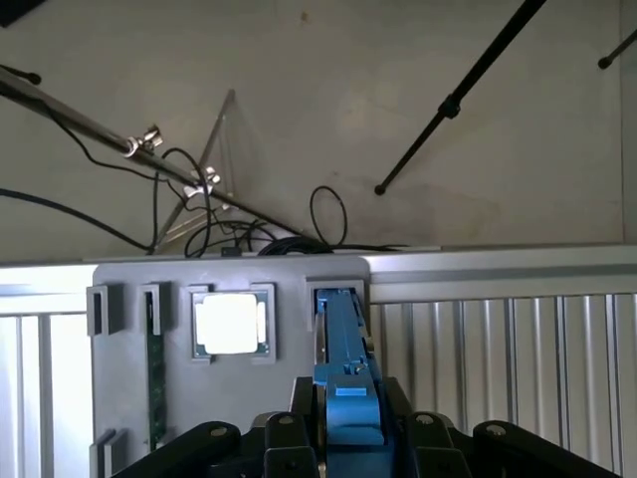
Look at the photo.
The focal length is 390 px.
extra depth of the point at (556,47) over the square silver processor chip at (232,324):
90.8 centimeters
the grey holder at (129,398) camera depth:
28.8 centimeters
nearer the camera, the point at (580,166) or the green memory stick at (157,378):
The green memory stick at (157,378)
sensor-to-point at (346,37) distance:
117.5 centimeters
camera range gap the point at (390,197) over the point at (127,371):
87.2 centimeters
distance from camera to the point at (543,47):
119.0 centimeters
